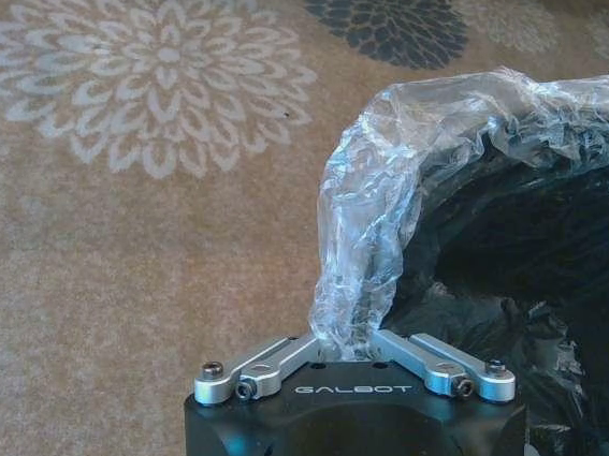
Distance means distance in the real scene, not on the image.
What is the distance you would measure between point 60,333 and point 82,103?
301 mm

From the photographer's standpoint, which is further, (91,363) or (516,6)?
(516,6)

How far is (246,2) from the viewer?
2.444 feet

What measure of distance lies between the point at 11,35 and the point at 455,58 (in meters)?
0.748

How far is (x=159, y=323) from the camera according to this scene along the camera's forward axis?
17.55 inches

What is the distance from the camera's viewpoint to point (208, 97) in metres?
0.616

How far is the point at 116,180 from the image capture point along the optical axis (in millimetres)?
512

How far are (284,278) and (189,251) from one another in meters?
0.114

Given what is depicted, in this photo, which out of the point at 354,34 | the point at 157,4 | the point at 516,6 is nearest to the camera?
the point at 157,4

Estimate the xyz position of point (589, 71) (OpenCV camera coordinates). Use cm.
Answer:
(66.4, -36.6, 95.9)

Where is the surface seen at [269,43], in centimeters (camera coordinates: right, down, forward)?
(-5.9, -30.9, 70.8)

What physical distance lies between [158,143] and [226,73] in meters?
0.171

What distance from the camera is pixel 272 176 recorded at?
57.7 centimetres

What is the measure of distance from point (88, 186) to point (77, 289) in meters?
0.128

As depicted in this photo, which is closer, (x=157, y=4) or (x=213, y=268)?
(x=213, y=268)

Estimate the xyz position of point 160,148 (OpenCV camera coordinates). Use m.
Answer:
(-0.185, -0.102, 0.551)

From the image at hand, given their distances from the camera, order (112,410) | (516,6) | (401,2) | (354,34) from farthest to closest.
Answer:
(516,6) > (401,2) > (354,34) > (112,410)

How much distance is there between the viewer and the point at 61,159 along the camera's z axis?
1.666 feet

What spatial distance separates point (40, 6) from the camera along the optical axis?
2.016 ft

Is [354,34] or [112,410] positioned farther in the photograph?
[354,34]

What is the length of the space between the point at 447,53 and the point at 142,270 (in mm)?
716

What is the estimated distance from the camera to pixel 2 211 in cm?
45.9

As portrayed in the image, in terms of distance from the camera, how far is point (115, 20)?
640mm
